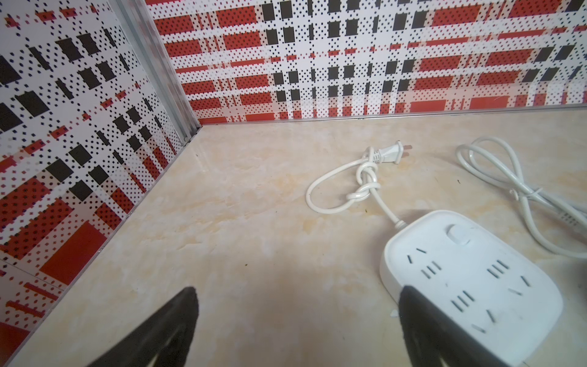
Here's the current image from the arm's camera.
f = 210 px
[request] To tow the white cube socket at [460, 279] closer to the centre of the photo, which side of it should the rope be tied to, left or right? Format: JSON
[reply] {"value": "left"}
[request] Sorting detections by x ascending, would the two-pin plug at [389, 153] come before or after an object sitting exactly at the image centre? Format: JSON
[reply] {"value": "after"}
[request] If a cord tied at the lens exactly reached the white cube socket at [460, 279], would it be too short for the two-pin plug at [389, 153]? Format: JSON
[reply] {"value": "yes"}
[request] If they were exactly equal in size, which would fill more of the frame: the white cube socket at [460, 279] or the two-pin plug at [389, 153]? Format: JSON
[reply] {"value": "the white cube socket"}
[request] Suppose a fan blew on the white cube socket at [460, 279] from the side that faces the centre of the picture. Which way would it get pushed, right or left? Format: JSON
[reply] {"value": "right"}
